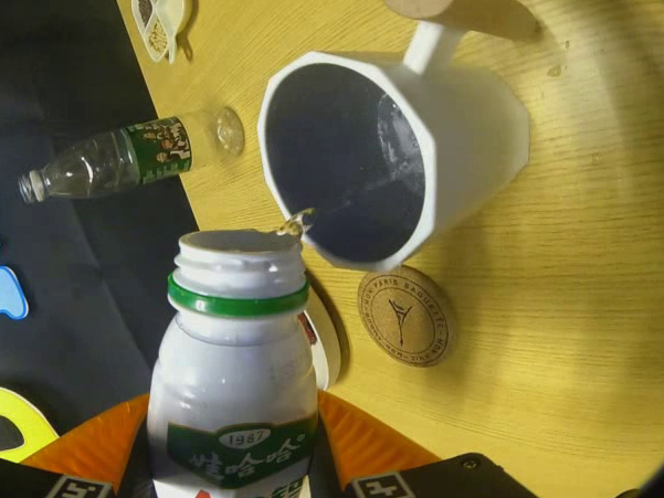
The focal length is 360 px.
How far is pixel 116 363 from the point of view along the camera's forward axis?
21.26 inches

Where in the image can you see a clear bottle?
(126, 159)

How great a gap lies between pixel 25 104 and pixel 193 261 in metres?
0.756

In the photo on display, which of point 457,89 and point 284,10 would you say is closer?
point 457,89

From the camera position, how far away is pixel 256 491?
0.303ft

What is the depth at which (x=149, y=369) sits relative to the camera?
570 millimetres

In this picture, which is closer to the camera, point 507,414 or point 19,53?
point 507,414

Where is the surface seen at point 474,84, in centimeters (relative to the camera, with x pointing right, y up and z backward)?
(5.4, 6.3, -10.7)

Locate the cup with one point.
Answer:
(392,157)

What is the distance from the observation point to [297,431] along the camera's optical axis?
9.9cm

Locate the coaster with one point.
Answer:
(406, 316)

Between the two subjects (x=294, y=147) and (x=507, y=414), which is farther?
(x=507, y=414)

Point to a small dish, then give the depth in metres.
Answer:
(160, 4), 0.319 metres

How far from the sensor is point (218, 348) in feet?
0.295

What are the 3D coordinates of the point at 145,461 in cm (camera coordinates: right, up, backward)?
(-5.5, -8.2, -8.8)

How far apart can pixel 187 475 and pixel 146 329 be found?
0.575 m

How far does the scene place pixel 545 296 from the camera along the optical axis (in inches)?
6.67

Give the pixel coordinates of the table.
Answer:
(602, 322)

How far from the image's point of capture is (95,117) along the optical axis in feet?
1.818

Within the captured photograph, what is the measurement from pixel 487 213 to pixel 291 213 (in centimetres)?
11.5

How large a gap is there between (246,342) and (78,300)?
0.601m

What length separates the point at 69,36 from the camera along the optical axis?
514mm
